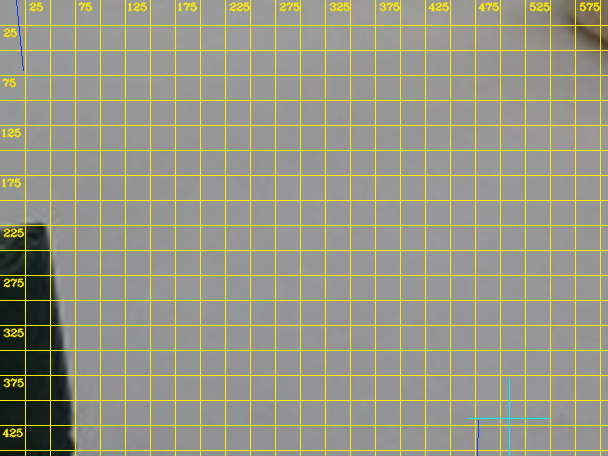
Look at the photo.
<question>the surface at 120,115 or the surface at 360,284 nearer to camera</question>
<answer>The surface at 360,284, by the look of it.</answer>
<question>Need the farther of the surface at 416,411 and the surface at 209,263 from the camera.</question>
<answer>The surface at 209,263.</answer>
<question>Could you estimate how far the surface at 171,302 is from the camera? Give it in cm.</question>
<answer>The surface at 171,302 sits about 22.8 centimetres away.</answer>
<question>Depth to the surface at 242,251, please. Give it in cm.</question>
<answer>The surface at 242,251 sits about 24.6 centimetres away.</answer>
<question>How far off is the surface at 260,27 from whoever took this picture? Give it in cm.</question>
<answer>Approximately 37.3 centimetres.</answer>
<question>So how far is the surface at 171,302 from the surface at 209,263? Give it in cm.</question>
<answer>1.8 centimetres or so.</answer>
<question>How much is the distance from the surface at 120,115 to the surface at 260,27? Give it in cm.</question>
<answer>roughly 8.8 centimetres</answer>
